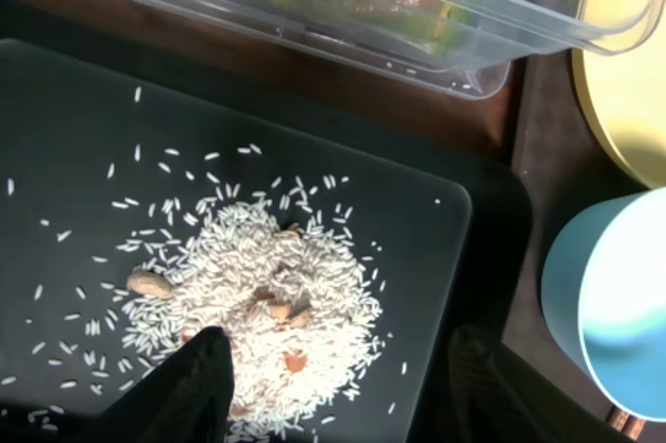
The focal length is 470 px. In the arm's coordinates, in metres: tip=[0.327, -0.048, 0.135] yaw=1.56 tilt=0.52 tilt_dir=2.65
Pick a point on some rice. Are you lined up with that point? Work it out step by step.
Rice: pixel (249, 252)
Where the gripper would land: (262, 251)
Gap right in the image ≈ -0.006 m
Gap up in the image ≈ 0.000 m
Image right, in the arm's axes = (cos(yaw), sin(yaw)) = (cos(1.56), sin(1.56)) = (0.011, 1.000)
Image up, in the arm's axes = (-sin(yaw), cos(yaw)) = (-1.000, 0.011)
Move = gap right · image right + gap up · image up = -0.006 · (0.011, 1.000) + 0.000 · (-1.000, 0.011) = (0.000, -0.006) m
Target = tip + move = (0.327, -0.048) + (0.000, -0.006) = (0.327, -0.054) m
Distance to move = √(0.000² + (-0.006)²) = 0.006 m
Lined up (within 0.02 m)? 0.006 < 0.02, so yes
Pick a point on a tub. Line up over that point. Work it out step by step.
Tub: pixel (306, 9)
Where the gripper would land: (262, 251)
Gap right in the image ≈ 0.018 m
Gap up in the image ≈ 0.115 m
Image right, in the arm's axes = (cos(yaw), sin(yaw)) = (cos(1.56), sin(1.56)) = (0.011, 1.000)
Image up, in the arm's axes = (-sin(yaw), cos(yaw)) = (-1.000, 0.011)
Move = gap right · image right + gap up · image up = 0.018 · (0.011, 1.000) + 0.115 · (-1.000, 0.011) = (-0.115, 0.019) m
Target = tip + move = (0.327, -0.048) + (-0.115, 0.019) = (0.212, -0.029) m
Distance to move = √((-0.115)² + 0.019²) = 0.117 m
Lined up before moving (within 0.02 m)? 0.117 ≥ 0.02, so no
